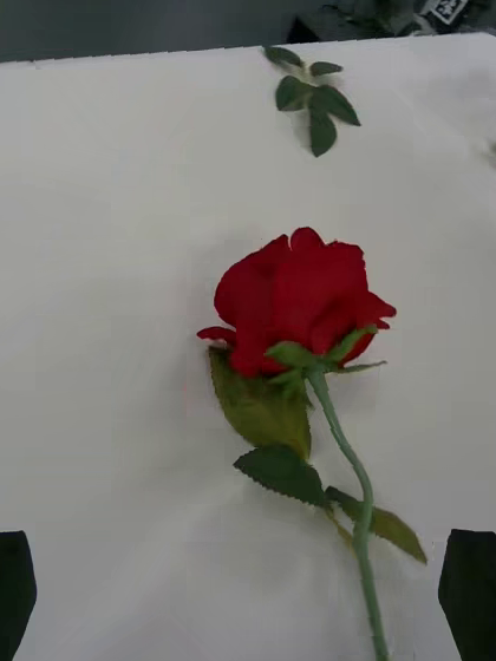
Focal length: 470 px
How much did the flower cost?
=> Can't tell from the photo
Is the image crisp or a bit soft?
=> A bit soft and grainy
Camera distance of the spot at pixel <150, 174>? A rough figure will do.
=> about 32 cm
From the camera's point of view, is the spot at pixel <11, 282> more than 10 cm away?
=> yes
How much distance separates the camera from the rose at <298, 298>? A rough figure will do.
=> about 21 cm
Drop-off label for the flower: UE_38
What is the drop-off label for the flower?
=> The drop-off label for the flower is UE_38.
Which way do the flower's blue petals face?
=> The flower's petals are red, not blue, and they face towards the top of the photo.
